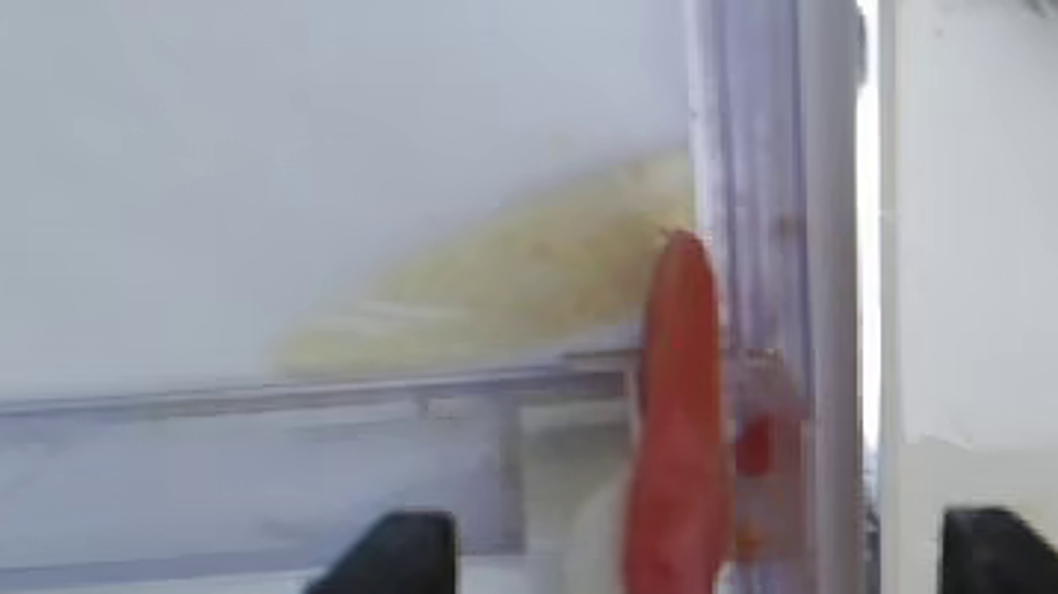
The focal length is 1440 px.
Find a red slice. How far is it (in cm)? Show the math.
Location: (678, 524)
Edges: (624, 539), (728, 542)
Size in pixels = √((728 - 624)² + (542 - 539)²) = 104 px
True size ≈ 1.5 cm
Depth = focal length × true size / size in pixels = 1440 × 1.5 / 104 = 20.8 cm
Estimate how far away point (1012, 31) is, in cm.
23.1
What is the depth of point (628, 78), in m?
0.23
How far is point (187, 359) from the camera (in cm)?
24.0
